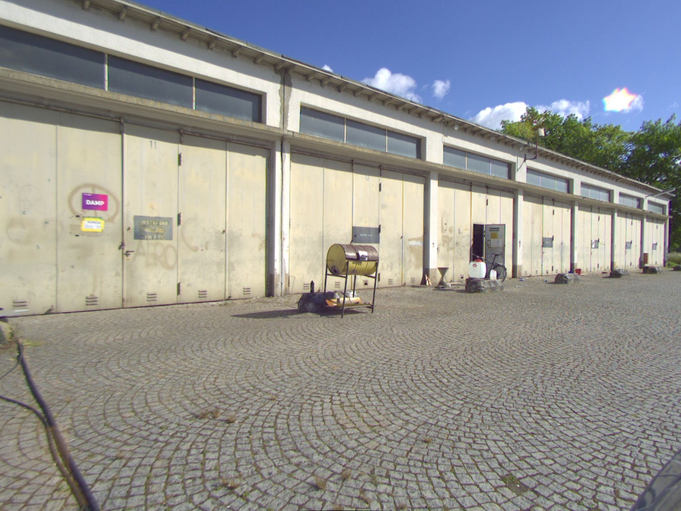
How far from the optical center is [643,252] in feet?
96.7

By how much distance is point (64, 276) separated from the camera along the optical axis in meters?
7.72

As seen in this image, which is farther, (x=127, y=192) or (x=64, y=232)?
(x=127, y=192)

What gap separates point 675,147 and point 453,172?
3124 centimetres

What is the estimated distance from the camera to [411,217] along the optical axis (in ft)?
45.1

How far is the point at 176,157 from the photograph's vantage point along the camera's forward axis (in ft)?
29.3

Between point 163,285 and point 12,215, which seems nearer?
point 12,215

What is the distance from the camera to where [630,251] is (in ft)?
91.0

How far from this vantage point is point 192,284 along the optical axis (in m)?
9.23

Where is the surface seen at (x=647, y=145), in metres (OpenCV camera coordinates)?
(25.67, -8.85, 35.06)

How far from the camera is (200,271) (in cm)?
934

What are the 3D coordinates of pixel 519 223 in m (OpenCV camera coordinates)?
(7.66, -1.31, 18.04)

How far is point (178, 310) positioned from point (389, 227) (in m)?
6.95

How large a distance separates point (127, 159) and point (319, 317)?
4.83 metres

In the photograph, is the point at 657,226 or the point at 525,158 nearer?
the point at 525,158

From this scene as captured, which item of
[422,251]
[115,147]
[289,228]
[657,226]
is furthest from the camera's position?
[657,226]

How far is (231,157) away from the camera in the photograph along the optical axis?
974 cm

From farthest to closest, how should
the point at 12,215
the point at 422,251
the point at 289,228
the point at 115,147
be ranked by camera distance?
the point at 422,251 → the point at 289,228 → the point at 115,147 → the point at 12,215

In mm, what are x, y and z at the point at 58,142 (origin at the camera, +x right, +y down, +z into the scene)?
(-5066, -1958, 7598)

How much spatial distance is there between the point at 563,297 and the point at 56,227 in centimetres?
1193

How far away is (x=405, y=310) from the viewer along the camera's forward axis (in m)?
8.76

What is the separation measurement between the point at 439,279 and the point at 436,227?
1770 millimetres

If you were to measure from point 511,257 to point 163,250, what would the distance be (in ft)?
46.8
